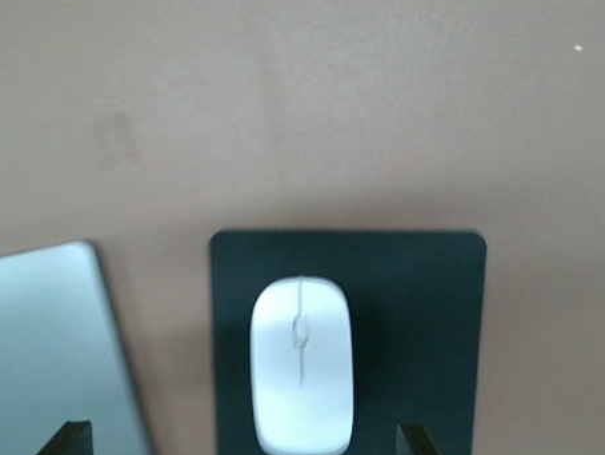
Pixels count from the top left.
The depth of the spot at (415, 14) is 29 cm.
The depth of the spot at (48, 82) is 29 cm.
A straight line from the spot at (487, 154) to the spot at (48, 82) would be 25 cm long.
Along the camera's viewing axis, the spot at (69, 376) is 31 cm out.
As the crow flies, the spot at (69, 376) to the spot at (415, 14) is 29 cm.
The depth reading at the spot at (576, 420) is 32 cm.
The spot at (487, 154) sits 30 cm from the camera.
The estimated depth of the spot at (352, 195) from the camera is 30 cm.
